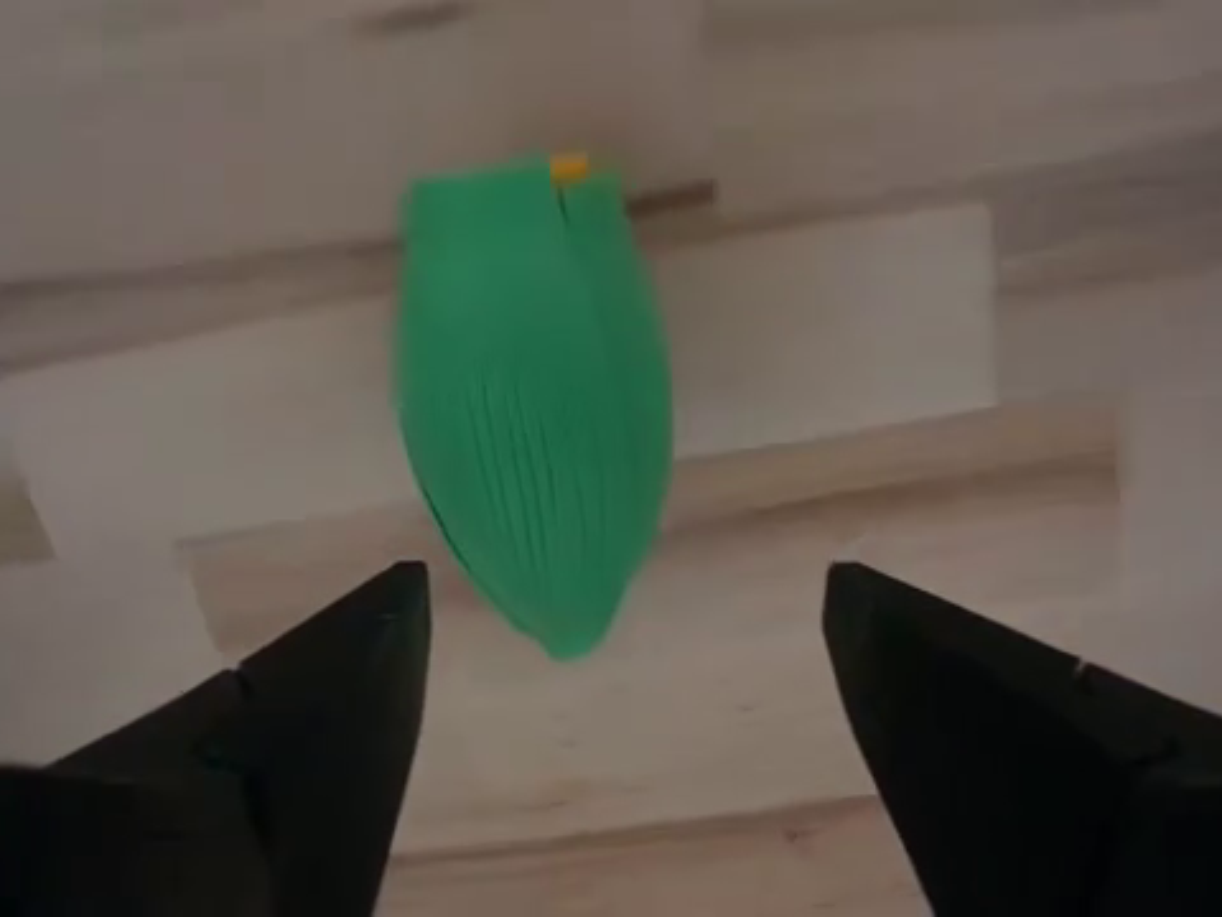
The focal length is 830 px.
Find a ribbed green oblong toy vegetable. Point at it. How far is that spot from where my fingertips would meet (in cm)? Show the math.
Where the fingertips would meet: at (632, 611), depth ≈ 11.0 cm
Ribbed green oblong toy vegetable: at (530, 329), depth ≈ 11.9 cm
Ahead = object depth - fingertip depth = 11.9 - 11.0 = 0.9 cm
Right of the fingertips ≈ -1.4 cm
Down from the fingertips ≈ -3.9 cm
Straight-line distance = sqrt(ahead^2 + right^2 + down^2) = sqrt(0.9^2 + (-1.4)^2 + (-3.9)^2) = 4.2 cm
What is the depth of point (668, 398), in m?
0.131
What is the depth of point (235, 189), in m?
0.156
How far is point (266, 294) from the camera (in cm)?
16.2
